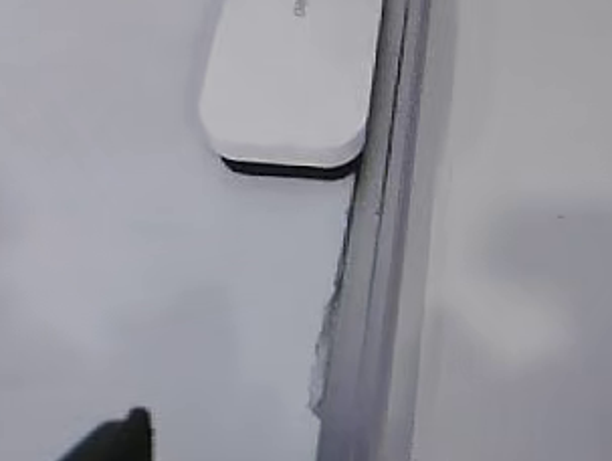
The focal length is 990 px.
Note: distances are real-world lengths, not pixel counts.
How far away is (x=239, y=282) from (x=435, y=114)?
0.111 metres

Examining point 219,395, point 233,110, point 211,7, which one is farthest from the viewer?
point 211,7

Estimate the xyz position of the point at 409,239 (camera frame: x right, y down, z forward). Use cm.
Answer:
(3.8, 0.3, 36.4)

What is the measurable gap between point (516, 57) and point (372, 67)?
0.084 metres

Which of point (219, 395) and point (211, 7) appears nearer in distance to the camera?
point (219, 395)

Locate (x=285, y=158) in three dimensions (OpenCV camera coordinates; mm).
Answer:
(-7, -25, 355)

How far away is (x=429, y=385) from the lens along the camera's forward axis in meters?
0.329

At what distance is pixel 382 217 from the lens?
363mm

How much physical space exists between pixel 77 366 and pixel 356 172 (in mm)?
122

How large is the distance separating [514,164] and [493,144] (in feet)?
0.041

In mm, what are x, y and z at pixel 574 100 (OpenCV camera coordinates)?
(110, -54, 402)

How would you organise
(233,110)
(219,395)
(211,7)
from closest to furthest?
(219,395) < (233,110) < (211,7)

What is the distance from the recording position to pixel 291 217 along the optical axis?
0.365 meters

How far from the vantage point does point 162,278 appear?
352 millimetres

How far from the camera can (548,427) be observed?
31.9 cm

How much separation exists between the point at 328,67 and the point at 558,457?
0.160 meters

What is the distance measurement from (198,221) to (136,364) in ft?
0.200

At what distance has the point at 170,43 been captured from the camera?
420 mm

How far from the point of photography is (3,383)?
330mm

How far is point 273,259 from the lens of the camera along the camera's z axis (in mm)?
355

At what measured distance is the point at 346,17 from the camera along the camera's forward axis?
380 millimetres

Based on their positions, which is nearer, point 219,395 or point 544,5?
point 219,395
